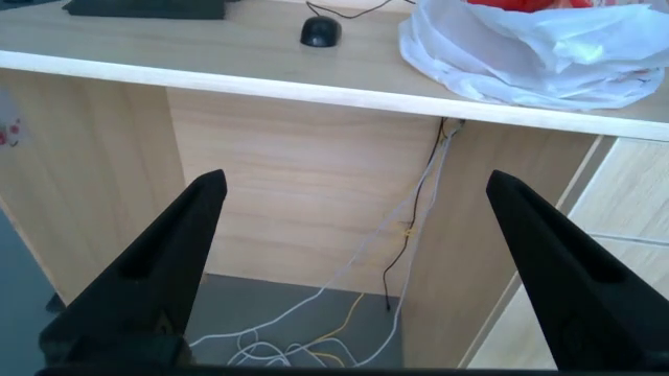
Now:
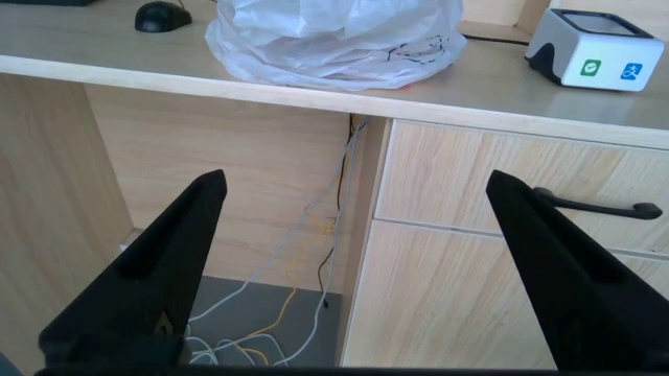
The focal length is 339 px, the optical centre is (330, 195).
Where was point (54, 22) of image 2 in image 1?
[225, 38]
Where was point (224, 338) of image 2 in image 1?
[293, 343]
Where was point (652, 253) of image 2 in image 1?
out of view
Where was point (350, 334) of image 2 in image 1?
[490, 339]
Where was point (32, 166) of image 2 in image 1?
[130, 176]
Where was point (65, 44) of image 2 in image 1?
[278, 62]
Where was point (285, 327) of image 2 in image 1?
[354, 331]
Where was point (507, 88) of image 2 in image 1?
out of view
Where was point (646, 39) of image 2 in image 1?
out of view
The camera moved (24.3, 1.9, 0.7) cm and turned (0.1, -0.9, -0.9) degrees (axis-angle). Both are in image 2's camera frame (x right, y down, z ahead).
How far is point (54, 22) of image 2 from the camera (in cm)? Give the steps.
Match in image 1: (225, 38)
Lens distortion: small
Corrected for the turn = (225, 38) rotated by (-0.1, 0.9, 0.9) degrees = (233, 38)
Parallax in x = 233 - 54 = 179 px
Pixels from centre = 233 - 330 = -97 px
Depth = (focal length * move right - pixels from centre * move ahead) / parallax = (339 * 24.3 - (-97) * 0.7) / 179 = (8237.7 - (-67.9)) / 179 = 8305.6 / 179 = 46.4 cm
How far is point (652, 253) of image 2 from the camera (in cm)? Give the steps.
Match in image 1: out of view, so can't triangulate
Depth by eye ≈ 35.3 cm
